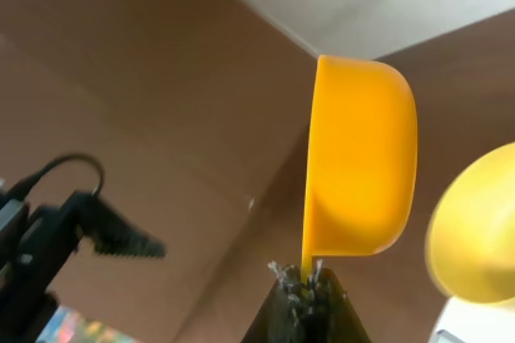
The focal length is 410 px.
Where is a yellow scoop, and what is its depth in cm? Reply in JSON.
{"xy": [362, 132], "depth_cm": 9.6}
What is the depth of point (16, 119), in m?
0.858
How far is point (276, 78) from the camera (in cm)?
104.2
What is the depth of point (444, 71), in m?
0.629
